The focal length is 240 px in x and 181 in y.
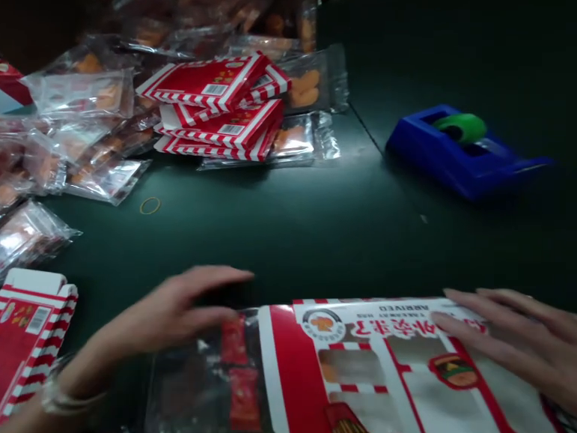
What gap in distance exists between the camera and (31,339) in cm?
27.2

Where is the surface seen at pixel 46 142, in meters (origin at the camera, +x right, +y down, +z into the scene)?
(-0.549, -0.223, 0.391)

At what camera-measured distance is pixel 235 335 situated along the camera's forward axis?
271 mm

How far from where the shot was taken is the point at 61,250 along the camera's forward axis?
0.355 meters

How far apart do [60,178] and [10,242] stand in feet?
0.639

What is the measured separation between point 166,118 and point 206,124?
8.8 centimetres

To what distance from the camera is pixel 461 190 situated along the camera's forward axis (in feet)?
1.179

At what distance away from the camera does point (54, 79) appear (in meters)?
0.345

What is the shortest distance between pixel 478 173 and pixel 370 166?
11.4 cm

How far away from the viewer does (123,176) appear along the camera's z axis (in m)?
0.406

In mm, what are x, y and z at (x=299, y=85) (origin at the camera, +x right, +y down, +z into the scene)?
(23, -329, 437)

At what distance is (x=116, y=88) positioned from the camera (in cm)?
36.2

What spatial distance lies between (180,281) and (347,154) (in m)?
0.347

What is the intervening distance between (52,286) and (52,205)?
26.9cm

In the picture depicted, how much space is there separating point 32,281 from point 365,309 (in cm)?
48.2

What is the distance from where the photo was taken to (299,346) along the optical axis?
0.260 meters

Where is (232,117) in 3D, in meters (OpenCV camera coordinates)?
(-0.090, -0.223, 0.370)

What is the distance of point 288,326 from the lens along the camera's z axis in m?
0.271
